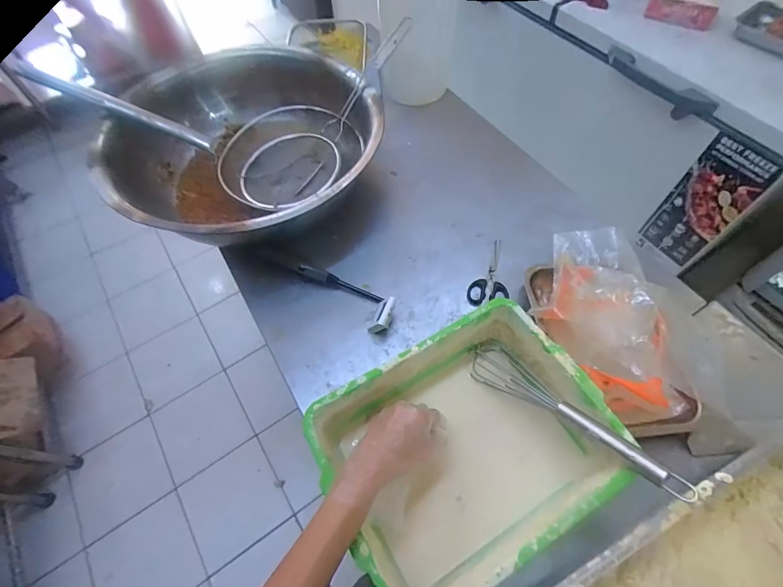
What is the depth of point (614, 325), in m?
0.60
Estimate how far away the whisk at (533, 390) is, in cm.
52.2
